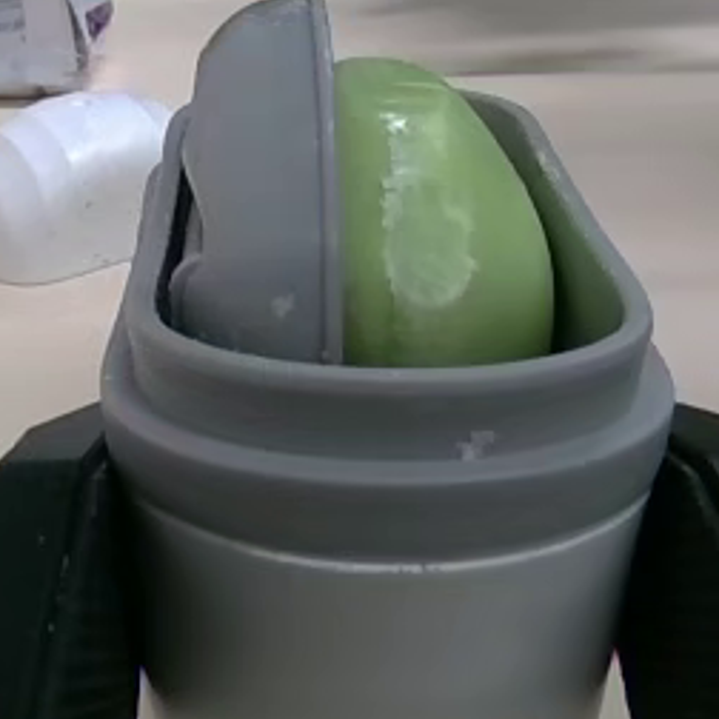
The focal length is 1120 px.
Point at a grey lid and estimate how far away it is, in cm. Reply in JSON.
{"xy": [255, 281], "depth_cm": 7.7}
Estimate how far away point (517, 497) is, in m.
0.070
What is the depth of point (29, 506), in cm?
7.5
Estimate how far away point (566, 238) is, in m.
0.087
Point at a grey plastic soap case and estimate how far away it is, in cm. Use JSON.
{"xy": [383, 554], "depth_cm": 7.1}
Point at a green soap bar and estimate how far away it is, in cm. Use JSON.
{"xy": [446, 255], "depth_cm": 8.0}
